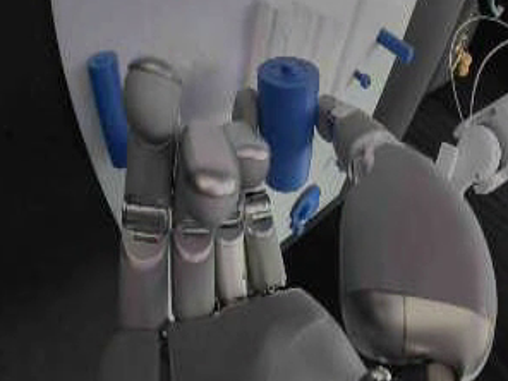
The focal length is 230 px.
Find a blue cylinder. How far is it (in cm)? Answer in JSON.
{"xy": [103, 74], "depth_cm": 7.9}
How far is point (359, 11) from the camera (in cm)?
20.1
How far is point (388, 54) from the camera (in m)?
0.30
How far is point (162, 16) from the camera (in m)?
0.10
